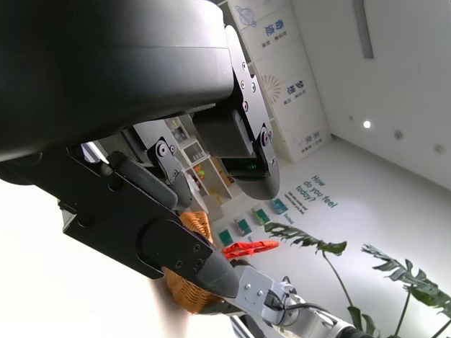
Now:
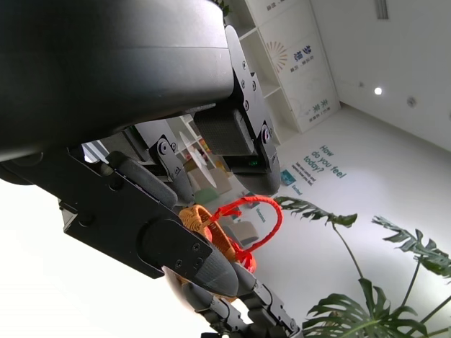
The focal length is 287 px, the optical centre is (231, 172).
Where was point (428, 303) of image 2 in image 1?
[420, 335]
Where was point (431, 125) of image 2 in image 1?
[417, 157]
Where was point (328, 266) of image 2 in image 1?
[319, 296]
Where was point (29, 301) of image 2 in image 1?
[18, 271]
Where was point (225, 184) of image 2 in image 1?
[218, 212]
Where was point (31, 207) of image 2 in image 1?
[26, 195]
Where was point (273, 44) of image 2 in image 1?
[267, 77]
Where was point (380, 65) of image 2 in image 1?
[367, 100]
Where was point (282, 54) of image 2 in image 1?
[275, 87]
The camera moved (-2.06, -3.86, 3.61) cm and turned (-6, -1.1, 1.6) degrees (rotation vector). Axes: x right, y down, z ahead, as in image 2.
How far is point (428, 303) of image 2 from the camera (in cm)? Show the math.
Same point in image 1: (420, 335)
Lens distortion: small
With the camera's turn undone = (420, 335) rotated by (6, 1.1, -1.6) degrees = (422, 294)
Parallax in y = 294 - 303 = -9 px, too small to triangulate
Depth ≈ 220.7 cm
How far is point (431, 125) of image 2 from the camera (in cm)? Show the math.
Same point in image 1: (417, 157)
Lens distortion: small
With the camera's turn undone = (417, 157) rotated by (6, 1.1, -1.6) degrees = (426, 121)
Parallax in x = 426 - 431 = -5 px, too small to triangulate
Depth ≈ 297.9 cm
